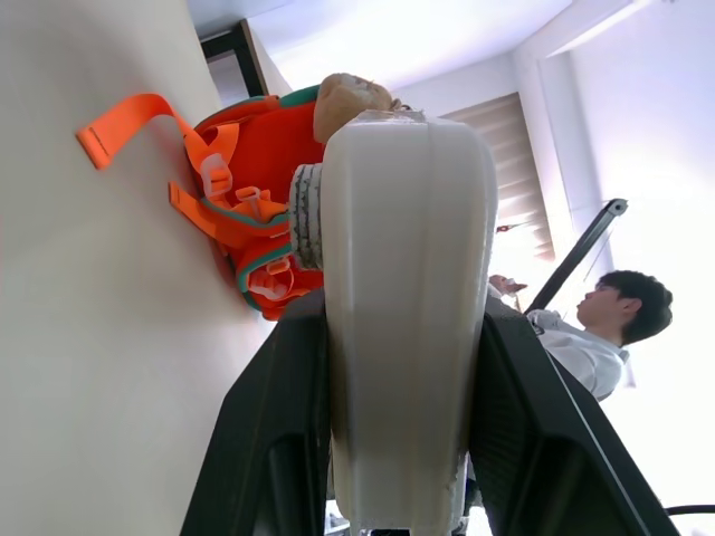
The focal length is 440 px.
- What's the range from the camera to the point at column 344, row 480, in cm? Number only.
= 8.4
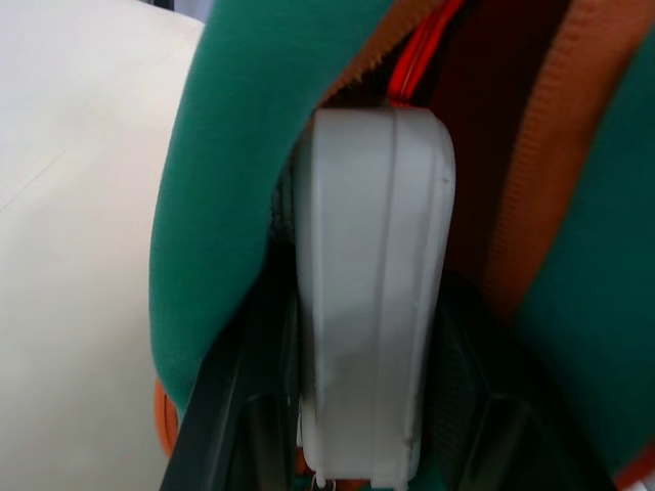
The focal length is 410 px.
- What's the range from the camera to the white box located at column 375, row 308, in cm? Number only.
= 6.9
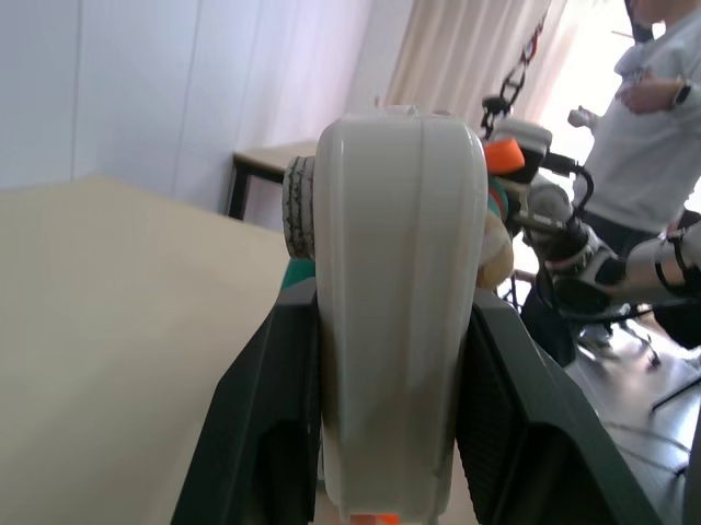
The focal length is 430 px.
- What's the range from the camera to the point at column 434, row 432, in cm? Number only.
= 7.7
